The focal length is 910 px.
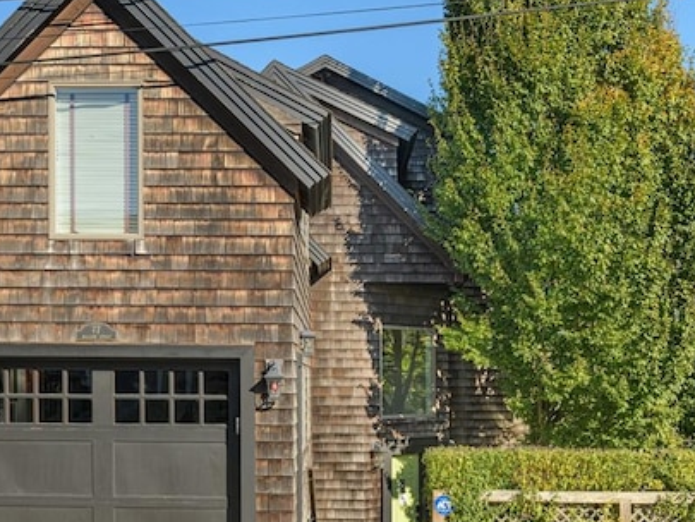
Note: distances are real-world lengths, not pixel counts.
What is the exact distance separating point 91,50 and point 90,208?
1673 millimetres

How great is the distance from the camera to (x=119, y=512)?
9.34m

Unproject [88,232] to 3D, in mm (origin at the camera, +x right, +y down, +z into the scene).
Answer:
(-2734, -300, 9467)

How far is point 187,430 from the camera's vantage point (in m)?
9.46

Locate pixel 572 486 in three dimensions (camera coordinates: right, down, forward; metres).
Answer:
(2.89, 2.91, 11.74)

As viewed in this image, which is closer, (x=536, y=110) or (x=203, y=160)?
(x=203, y=160)

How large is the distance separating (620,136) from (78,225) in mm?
8139

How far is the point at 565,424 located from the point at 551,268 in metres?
2.51

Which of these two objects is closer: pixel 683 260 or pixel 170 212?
pixel 170 212

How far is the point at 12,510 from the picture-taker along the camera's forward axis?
9369mm

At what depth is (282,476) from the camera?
924cm

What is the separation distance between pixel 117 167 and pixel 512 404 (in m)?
7.41

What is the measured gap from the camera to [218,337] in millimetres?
9311

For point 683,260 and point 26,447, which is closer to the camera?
point 26,447

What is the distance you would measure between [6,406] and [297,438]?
124 inches

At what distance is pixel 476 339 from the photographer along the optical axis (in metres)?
13.8

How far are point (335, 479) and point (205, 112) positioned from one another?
743cm

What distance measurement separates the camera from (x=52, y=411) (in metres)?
9.53

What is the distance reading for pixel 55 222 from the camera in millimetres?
9432

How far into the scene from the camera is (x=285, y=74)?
15.3 metres

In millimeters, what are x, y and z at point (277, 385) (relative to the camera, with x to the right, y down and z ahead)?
(-718, 1268, 9184)
